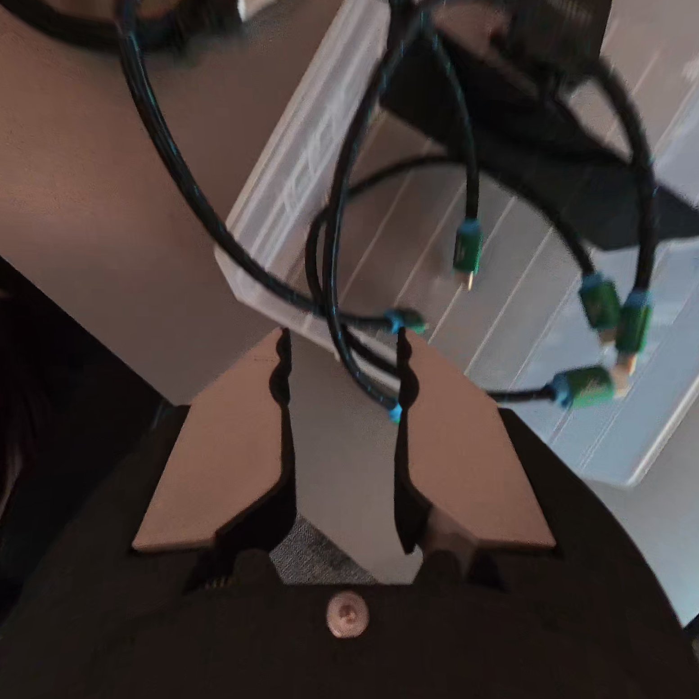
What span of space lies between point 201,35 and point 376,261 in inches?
6.94

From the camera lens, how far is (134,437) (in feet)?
1.022

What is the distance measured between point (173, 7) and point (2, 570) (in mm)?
470

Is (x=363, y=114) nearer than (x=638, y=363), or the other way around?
(x=363, y=114)

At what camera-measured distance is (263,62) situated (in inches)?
9.39

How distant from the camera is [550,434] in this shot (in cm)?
21.8

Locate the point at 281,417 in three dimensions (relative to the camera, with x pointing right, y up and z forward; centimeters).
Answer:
(-1.7, -1.7, 9.0)

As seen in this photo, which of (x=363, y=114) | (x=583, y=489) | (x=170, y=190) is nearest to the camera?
(x=583, y=489)

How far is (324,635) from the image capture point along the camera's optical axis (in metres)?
0.046

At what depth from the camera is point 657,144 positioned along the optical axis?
259 millimetres

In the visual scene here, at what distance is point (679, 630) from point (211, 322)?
0.249 metres

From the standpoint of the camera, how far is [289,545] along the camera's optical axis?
1038mm

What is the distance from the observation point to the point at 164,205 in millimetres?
240

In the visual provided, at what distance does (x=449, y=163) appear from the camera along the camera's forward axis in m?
0.225

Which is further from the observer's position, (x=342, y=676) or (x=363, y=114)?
(x=363, y=114)

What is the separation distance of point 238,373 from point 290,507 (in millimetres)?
45

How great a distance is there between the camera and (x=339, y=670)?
43 millimetres

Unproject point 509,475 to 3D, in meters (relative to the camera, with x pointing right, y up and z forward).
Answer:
(0.033, -0.026, 0.074)

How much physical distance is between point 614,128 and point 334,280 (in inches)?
9.49

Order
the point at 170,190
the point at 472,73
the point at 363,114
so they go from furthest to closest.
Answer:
the point at 170,190 > the point at 472,73 > the point at 363,114

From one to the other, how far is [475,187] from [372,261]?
2.98 inches

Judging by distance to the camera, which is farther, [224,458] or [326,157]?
[326,157]

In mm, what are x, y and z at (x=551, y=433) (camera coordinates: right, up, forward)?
(121, -51, 217)
